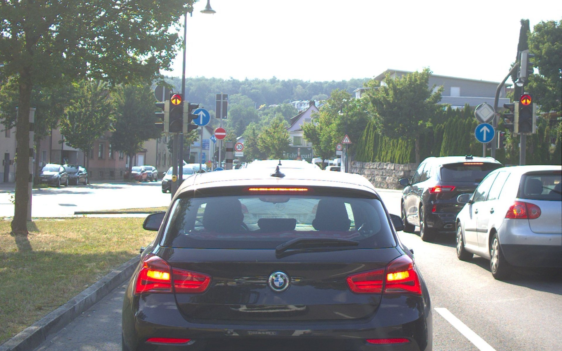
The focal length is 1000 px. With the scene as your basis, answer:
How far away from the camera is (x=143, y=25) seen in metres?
16.1

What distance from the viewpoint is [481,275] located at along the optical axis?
13493mm

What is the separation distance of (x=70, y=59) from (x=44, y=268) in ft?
14.6

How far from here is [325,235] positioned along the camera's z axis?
5.66 m

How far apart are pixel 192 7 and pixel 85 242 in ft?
14.3

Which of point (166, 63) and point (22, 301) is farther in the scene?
point (166, 63)

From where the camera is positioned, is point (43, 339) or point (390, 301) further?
point (43, 339)

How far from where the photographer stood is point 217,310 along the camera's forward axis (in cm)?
506

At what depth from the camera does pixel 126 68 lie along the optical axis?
17.3 m

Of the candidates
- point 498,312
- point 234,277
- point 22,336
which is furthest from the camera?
point 498,312

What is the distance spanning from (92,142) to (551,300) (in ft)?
225

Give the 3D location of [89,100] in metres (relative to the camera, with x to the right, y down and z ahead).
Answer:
(-12.21, -4.57, 64.43)

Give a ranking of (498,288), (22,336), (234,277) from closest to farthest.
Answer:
(234,277), (22,336), (498,288)

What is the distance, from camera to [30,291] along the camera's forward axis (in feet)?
34.2

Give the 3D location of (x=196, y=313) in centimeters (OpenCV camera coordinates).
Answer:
(-42, 72, 514)

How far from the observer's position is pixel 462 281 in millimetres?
12711

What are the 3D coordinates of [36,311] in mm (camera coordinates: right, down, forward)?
(-2215, 1264, 9146)

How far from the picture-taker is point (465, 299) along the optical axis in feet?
36.4

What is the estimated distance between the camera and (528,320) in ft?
32.0

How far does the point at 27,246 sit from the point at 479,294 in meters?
7.87

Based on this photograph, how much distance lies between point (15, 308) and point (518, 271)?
21.0ft

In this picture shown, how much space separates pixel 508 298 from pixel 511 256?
49.8 inches

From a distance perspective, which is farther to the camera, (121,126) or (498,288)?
(121,126)
